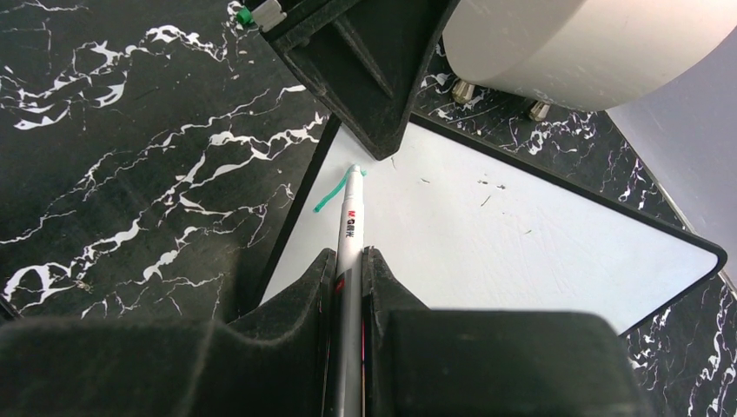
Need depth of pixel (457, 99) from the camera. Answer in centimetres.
45.1 cm

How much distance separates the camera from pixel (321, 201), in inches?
8.4 in

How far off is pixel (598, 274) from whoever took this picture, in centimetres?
26.5 cm

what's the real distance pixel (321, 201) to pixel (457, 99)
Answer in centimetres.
30.2 cm

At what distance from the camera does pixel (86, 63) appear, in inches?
11.8 in

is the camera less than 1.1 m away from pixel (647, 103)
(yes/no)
yes

